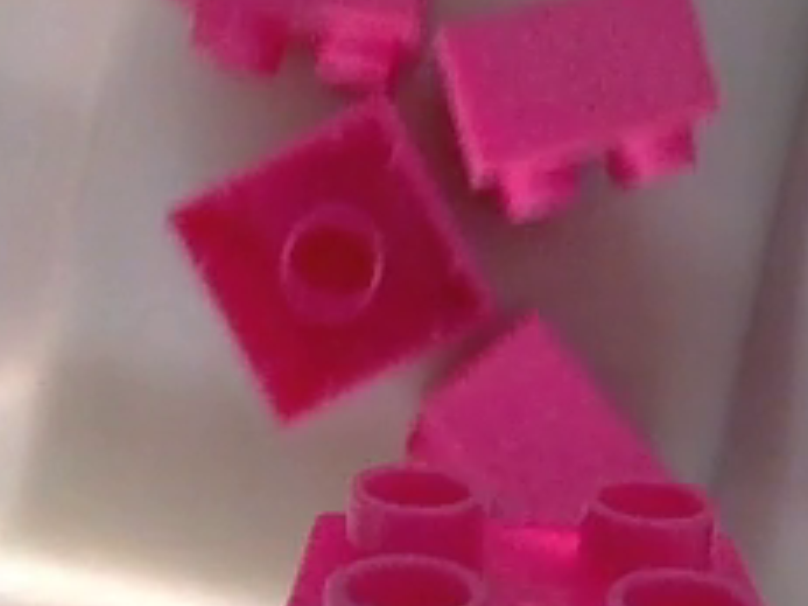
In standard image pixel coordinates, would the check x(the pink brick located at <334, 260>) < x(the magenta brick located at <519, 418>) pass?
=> Yes
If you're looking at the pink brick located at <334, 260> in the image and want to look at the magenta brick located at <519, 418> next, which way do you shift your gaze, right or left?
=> Right
